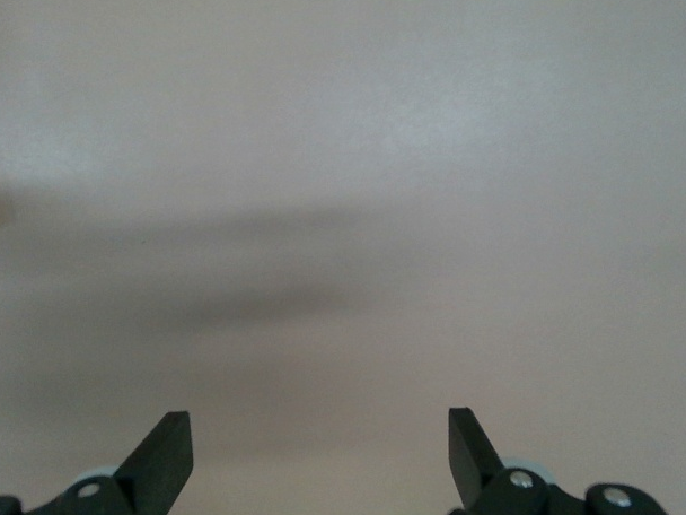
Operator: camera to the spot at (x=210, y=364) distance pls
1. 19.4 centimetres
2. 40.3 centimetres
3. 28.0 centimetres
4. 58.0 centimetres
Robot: 4. 58.0 centimetres
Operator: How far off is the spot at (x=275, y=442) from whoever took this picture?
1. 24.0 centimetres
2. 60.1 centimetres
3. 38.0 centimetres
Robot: 2. 60.1 centimetres
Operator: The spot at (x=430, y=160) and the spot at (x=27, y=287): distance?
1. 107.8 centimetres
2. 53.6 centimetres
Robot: 2. 53.6 centimetres
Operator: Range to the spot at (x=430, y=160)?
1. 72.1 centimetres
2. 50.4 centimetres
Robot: 2. 50.4 centimetres
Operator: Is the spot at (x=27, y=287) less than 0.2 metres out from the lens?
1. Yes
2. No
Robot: 2. No
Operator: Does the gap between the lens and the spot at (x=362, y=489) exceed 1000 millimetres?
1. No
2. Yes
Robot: 1. No
